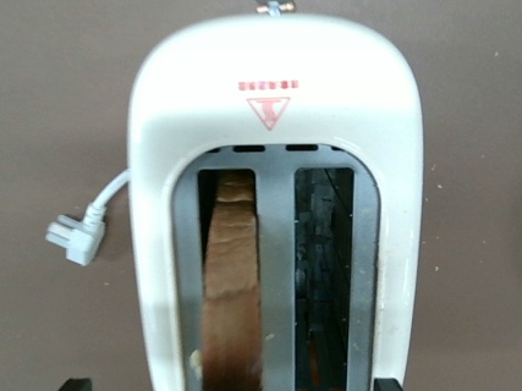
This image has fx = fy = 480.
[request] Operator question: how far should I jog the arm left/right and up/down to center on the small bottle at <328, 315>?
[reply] I can't answer that: there isn't a small bottle in the photo.
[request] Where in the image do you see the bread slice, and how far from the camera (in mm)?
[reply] <234, 340>, 148 millimetres
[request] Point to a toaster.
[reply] <278, 95>
